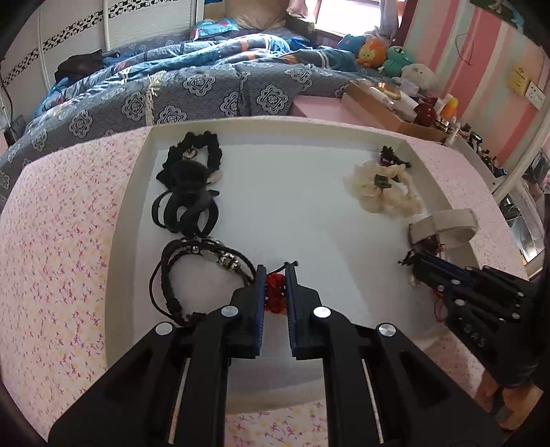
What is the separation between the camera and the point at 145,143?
162mm

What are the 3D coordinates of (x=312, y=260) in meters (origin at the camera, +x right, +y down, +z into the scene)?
(0.029, 0.031, 0.160)

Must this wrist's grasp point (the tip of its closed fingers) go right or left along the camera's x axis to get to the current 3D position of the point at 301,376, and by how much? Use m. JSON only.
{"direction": "right", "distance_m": 0.018}

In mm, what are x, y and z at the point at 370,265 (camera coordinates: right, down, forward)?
(81, 39, 164)

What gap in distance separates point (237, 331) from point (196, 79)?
549mm

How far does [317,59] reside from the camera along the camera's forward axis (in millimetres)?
641

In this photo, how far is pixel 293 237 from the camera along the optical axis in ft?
0.554

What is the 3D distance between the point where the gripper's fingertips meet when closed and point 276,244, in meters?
0.036

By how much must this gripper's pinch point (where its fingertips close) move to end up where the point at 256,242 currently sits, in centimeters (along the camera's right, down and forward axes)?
(-1.3, -1.7, 3.1)

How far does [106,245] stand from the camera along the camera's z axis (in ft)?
0.450

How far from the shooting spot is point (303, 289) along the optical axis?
9.5 centimetres

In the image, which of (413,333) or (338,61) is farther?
(338,61)

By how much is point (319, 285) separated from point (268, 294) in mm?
49

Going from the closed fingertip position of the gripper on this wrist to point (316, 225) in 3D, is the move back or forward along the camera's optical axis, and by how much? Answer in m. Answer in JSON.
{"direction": "forward", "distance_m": 0.048}

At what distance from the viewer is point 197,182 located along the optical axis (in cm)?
14.5

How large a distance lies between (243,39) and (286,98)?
75.9 centimetres

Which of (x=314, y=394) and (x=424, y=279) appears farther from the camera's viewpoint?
(x=424, y=279)

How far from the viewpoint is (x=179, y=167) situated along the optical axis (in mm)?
143

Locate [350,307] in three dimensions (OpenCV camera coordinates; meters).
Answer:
(0.057, 0.066, 0.142)

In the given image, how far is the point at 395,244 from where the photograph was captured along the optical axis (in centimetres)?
18.1

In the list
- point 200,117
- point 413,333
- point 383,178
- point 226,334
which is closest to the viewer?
point 226,334

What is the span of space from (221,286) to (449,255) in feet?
0.803

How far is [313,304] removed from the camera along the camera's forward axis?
0.085m

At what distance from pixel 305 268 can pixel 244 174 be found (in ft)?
0.341

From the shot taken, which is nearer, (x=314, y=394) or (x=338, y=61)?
(x=314, y=394)

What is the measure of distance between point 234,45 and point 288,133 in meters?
1.028

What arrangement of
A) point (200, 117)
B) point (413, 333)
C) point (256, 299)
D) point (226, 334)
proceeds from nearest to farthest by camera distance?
1. point (226, 334)
2. point (256, 299)
3. point (413, 333)
4. point (200, 117)
